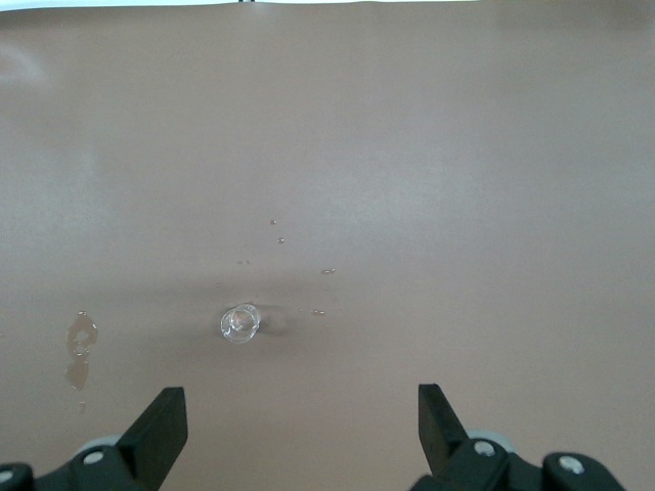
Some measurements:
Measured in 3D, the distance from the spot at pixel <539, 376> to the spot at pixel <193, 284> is 57.7 cm.
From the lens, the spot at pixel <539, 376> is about 63.9 cm away.
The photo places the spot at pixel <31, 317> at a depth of 62.1 cm.
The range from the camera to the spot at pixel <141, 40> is 61.0 cm.
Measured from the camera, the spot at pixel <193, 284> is 62.4 cm away.
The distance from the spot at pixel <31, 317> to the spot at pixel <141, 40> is 47.0 cm.
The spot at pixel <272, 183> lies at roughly 62.1 cm from the camera.
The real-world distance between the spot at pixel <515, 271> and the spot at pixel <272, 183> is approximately 41.1 cm.
